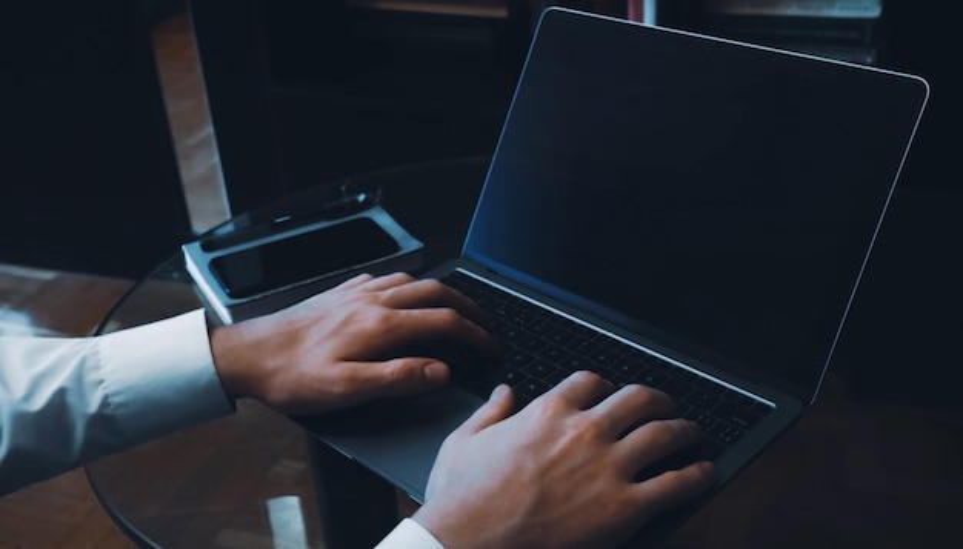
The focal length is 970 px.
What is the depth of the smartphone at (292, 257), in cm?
91.1
